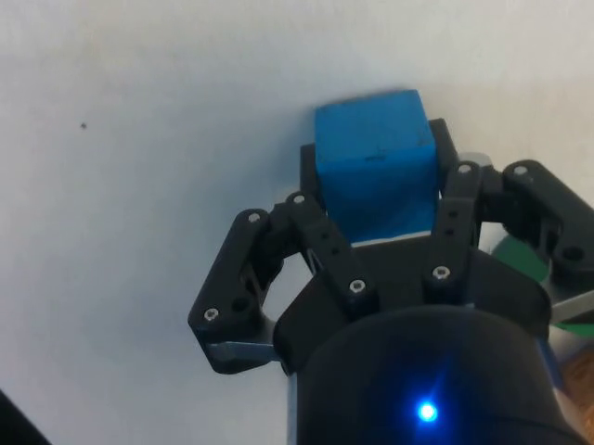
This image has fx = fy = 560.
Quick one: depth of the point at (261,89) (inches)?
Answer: 10.8 inches
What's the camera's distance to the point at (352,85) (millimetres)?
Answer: 272 millimetres
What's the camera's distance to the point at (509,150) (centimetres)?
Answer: 29.6 centimetres
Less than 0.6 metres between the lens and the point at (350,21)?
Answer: Yes
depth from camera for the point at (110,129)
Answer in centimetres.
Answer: 28.9 centimetres
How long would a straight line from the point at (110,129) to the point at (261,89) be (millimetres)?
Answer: 81 millimetres
